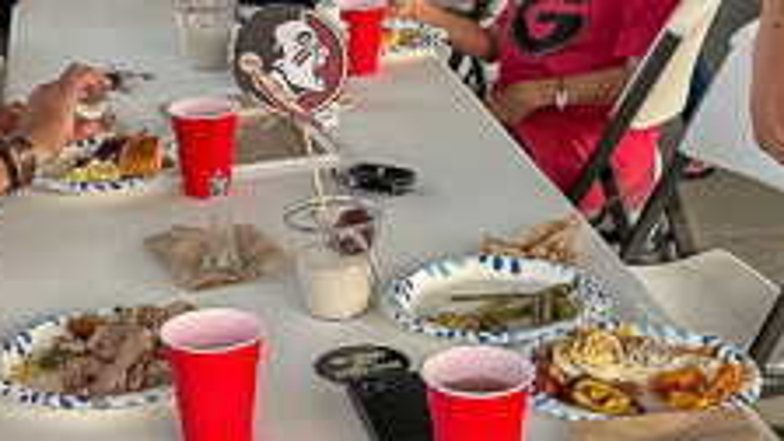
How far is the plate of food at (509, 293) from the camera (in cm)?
180.7
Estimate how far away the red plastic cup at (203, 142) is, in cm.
220.1
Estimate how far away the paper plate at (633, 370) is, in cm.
158.3
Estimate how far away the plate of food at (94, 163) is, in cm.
228.9
